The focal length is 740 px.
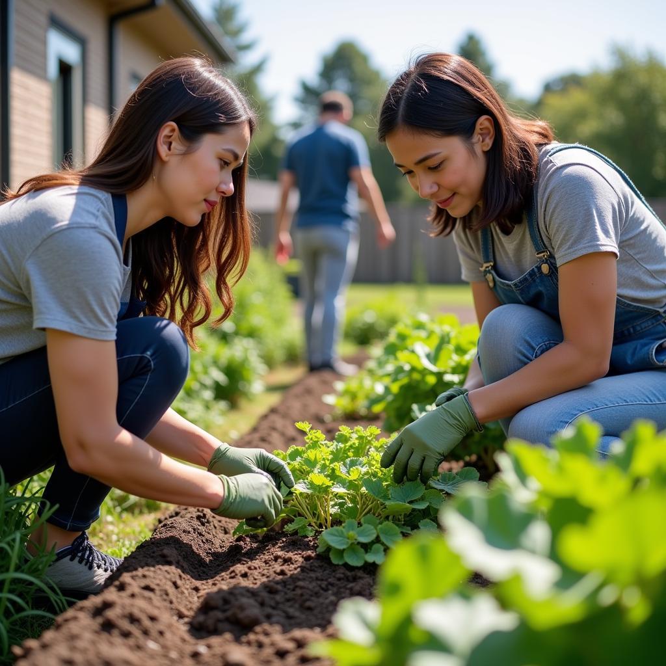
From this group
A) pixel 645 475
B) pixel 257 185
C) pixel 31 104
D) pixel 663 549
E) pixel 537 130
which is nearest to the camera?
pixel 663 549

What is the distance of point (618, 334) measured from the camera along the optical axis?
2.29 meters

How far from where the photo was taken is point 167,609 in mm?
1579

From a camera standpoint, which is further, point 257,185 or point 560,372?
point 257,185

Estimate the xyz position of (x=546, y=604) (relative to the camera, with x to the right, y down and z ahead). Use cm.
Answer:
(24, 31, 85)

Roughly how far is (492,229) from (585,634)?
64.4 inches

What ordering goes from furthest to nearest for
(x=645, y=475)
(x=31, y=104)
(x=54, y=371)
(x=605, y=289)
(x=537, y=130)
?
(x=31, y=104)
(x=537, y=130)
(x=605, y=289)
(x=54, y=371)
(x=645, y=475)

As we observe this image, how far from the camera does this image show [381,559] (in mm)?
1777

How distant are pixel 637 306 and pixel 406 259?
1903 centimetres

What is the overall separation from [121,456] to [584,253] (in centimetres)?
127

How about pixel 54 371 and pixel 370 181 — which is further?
pixel 370 181

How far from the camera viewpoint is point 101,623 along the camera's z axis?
138cm

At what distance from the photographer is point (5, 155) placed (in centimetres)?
521

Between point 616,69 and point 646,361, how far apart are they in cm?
3122

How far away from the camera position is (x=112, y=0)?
6.99 m

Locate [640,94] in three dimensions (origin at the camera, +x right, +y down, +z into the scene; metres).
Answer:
(11.90, -9.21, 28.67)

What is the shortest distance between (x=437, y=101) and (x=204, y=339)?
11.3ft

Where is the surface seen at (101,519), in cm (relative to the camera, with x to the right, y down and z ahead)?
(-85, 68, 272)

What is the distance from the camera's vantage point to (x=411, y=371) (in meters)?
2.95

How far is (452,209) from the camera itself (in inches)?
88.8

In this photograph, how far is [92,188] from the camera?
1843mm

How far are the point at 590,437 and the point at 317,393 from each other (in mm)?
3944

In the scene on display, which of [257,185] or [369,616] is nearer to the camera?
[369,616]
